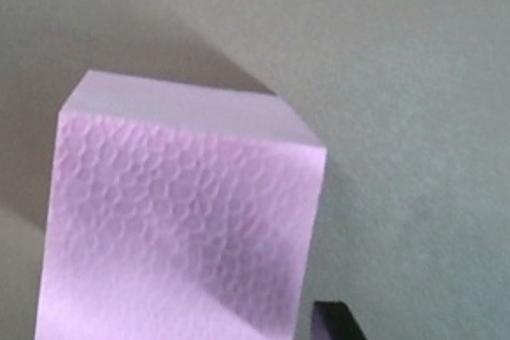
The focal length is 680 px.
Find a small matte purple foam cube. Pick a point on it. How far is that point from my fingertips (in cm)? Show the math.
Where the fingertips would meet: pixel (111, 334), depth ≈ 16.4 cm
Small matte purple foam cube: pixel (186, 184), depth ≈ 15.4 cm
Forward = object depth − fingertip depth = 15.4 − 16.4 = -1.0 cm
Right of the fingertips ≈ 1.8 cm
Down from the fingertips ≈ -3.8 cm
Straight-line distance = √(forward² + right² + down²) = √((-1.0)² + 1.8² + (-3.8)²) = 4.3 cm
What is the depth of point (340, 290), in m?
0.221
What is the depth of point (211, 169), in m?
0.153
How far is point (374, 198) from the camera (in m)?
0.216
